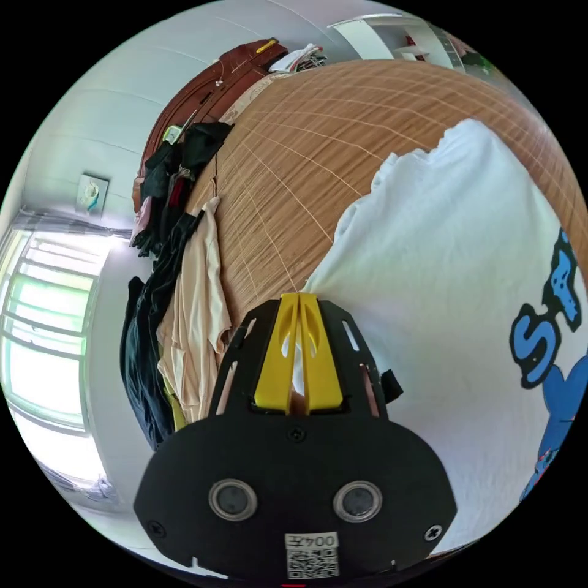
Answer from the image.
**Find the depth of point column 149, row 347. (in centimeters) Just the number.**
52.4

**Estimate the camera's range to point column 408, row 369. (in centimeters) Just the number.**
16.3

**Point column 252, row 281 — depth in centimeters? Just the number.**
37.4

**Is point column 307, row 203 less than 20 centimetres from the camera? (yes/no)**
No

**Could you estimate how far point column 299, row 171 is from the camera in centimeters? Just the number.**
34.4

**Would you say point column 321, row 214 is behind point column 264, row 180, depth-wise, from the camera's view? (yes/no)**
No

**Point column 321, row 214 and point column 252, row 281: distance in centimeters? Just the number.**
20.3

